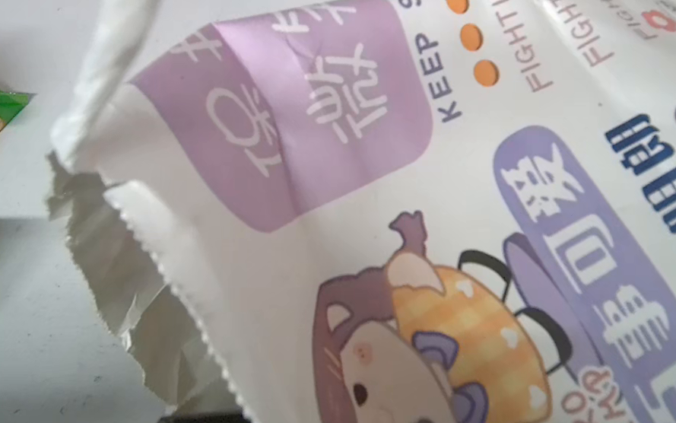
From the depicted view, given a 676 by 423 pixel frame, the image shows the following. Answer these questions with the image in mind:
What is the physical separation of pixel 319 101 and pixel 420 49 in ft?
0.12

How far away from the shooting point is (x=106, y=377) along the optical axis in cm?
30.4

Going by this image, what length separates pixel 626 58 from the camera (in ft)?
0.50

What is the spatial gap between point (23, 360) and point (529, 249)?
30.9 cm

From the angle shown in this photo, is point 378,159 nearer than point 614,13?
Yes

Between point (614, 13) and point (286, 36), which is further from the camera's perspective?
point (614, 13)

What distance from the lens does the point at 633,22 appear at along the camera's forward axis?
160 millimetres

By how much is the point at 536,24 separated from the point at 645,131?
46 millimetres

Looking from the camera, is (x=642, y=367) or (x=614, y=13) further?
(x=614, y=13)

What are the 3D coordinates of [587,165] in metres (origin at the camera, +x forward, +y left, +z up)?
(0.139, -0.069, 0.012)

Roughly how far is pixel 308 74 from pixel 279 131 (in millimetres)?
20

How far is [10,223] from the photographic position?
1.217 feet

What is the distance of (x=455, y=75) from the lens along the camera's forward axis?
0.486ft

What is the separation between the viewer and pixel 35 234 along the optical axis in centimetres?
36.2

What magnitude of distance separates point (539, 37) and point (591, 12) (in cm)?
2.1

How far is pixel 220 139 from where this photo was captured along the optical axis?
0.363 ft

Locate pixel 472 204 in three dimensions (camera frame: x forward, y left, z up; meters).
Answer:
(0.134, -0.035, 0.002)

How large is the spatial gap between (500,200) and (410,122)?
0.102ft

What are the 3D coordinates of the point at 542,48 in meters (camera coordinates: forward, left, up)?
(0.157, -0.065, 0.049)

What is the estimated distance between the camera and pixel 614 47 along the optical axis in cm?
15.5

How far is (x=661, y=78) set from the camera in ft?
0.48
